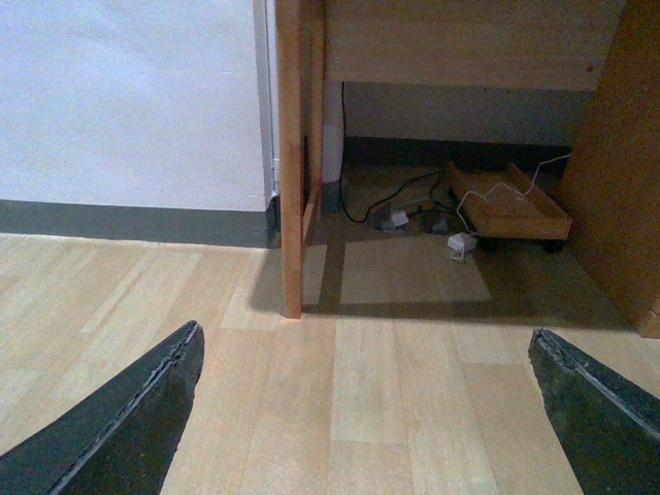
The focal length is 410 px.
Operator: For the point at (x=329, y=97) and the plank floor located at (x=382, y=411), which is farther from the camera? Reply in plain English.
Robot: The point at (x=329, y=97) is further away.
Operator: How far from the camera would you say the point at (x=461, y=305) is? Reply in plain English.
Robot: Roughly 92.9 cm.
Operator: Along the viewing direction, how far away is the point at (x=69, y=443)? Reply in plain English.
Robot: 6.2 cm or so.
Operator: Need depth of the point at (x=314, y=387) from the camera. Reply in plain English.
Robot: Roughly 72.6 cm.
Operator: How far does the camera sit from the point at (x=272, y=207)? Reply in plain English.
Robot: Close to 124.1 cm.
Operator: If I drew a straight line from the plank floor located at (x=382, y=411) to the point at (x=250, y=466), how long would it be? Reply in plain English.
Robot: ~22.6 cm
